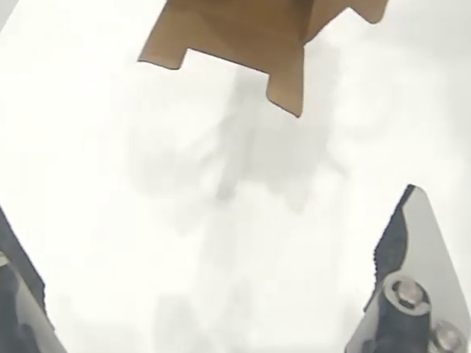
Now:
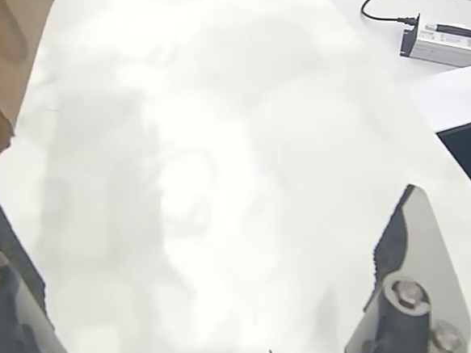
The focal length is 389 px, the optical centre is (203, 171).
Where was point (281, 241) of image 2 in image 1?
[452, 204]
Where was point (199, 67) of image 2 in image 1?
[394, 29]
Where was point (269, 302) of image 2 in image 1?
hidden
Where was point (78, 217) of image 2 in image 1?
[263, 138]
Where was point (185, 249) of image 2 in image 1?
[356, 187]
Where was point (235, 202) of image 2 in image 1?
[412, 159]
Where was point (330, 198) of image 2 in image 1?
out of view
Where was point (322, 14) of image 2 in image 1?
out of view
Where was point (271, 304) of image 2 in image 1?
hidden
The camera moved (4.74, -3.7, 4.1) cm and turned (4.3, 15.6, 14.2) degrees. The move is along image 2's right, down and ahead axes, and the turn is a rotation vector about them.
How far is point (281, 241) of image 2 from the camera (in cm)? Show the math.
In image 1: (452, 204)
Lens distortion: too large to triangulate
Depth by eye ≈ 25.8 cm
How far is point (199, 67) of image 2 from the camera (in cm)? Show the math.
In image 1: (394, 29)
Lens distortion: too large to triangulate
Depth by eye ≈ 36.0 cm
